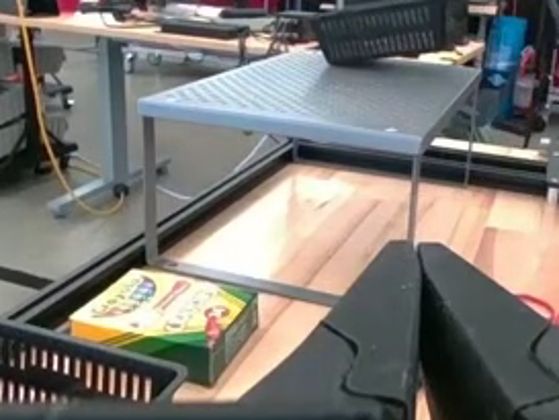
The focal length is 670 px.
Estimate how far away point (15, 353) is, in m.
0.34
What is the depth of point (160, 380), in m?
0.32
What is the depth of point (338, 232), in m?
0.62
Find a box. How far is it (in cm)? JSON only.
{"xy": [173, 318], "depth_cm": 41.1}
